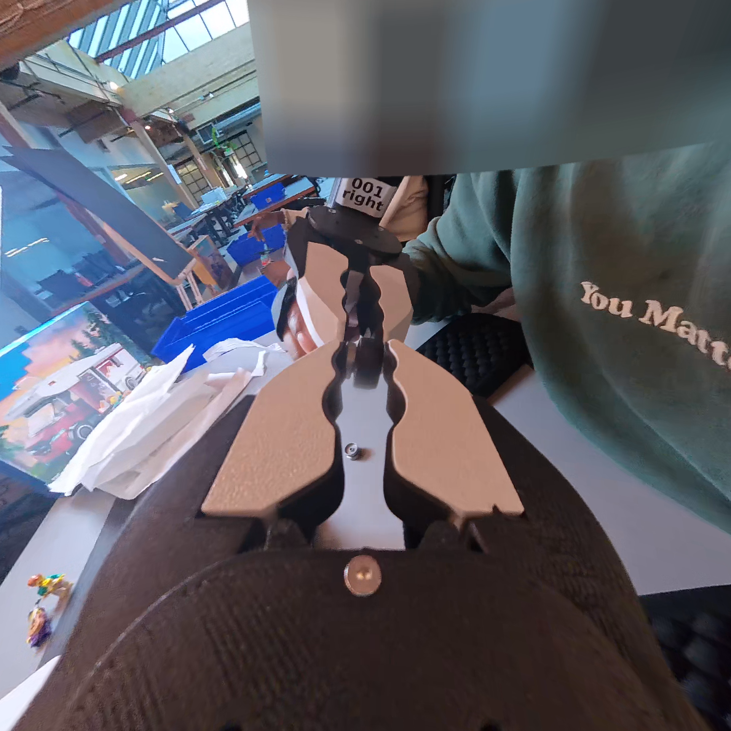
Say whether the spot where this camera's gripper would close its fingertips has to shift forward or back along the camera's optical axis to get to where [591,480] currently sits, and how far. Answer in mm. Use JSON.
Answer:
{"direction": "forward", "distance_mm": 111}

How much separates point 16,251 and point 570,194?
237.65 inches

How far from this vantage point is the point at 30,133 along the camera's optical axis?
4.450m

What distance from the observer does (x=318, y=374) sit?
104mm

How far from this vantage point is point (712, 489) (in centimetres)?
19.6

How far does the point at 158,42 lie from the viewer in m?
4.940

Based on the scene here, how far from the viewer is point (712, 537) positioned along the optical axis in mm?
205

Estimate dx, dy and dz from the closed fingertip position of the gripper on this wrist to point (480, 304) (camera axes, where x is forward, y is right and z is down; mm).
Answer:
(295, 165, -78)

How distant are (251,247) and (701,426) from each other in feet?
5.359

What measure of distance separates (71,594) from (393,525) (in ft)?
1.318

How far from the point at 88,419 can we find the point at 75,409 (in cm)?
2.7

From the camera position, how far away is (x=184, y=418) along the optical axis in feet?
1.726

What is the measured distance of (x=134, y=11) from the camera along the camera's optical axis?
4.293 metres

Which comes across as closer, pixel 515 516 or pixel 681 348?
pixel 515 516

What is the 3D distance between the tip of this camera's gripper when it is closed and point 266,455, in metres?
0.080

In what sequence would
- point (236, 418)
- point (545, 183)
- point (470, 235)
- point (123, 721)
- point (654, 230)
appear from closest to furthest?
point (123, 721) < point (236, 418) < point (654, 230) < point (545, 183) < point (470, 235)

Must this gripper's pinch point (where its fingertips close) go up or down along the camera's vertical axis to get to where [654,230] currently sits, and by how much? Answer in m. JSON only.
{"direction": "up", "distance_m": 0.068}

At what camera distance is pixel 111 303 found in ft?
10.369

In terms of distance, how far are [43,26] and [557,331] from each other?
5.966 m

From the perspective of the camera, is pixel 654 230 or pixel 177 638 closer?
pixel 177 638

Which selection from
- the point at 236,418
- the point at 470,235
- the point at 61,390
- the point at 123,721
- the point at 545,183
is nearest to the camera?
the point at 123,721

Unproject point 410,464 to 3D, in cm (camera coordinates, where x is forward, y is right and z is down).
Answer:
(7.3, 1.1, 2.4)

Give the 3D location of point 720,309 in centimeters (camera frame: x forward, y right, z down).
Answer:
(14.9, 17.3, -2.7)

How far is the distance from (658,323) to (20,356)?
77.6 centimetres

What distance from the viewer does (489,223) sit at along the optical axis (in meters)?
0.312

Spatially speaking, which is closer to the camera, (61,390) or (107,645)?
(107,645)

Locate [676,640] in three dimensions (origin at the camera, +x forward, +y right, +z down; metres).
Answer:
(0.167, 0.169, 0.150)
